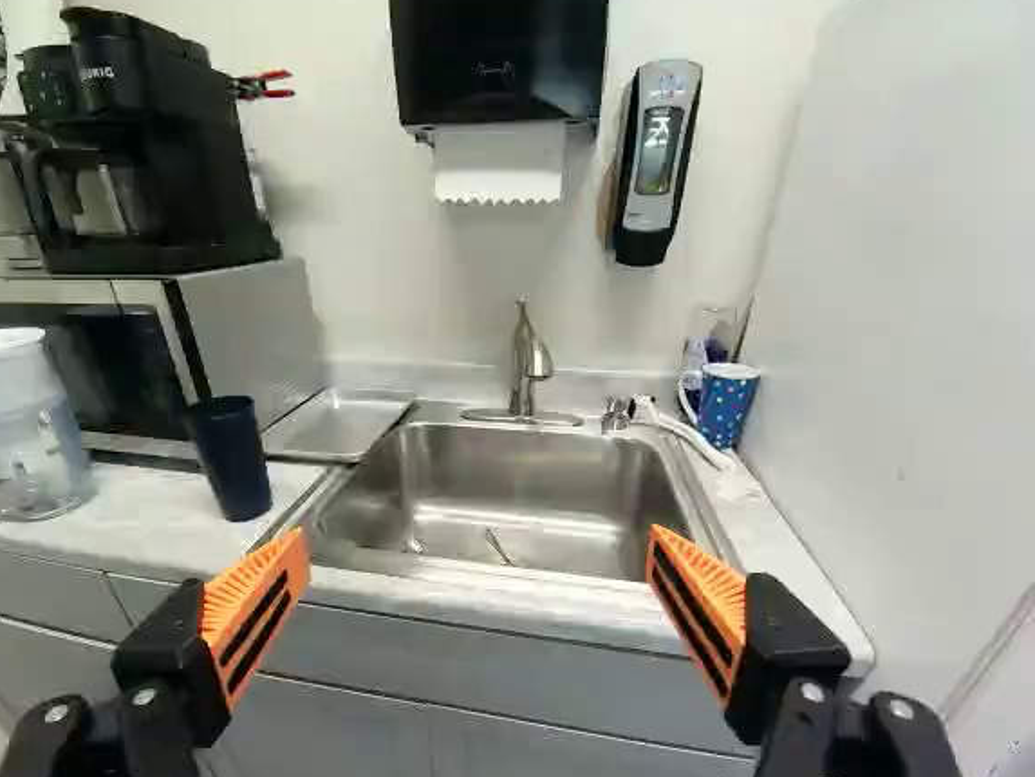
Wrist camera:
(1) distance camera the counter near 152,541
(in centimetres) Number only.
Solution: 58.5
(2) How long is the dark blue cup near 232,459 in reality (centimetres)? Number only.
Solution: 18.0
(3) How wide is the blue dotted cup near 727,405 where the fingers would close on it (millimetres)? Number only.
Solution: 78
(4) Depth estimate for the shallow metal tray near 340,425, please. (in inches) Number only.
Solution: 35.9
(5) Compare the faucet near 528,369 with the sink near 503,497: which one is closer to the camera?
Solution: faucet
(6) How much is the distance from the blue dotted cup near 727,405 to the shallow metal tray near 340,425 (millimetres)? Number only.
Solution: 741
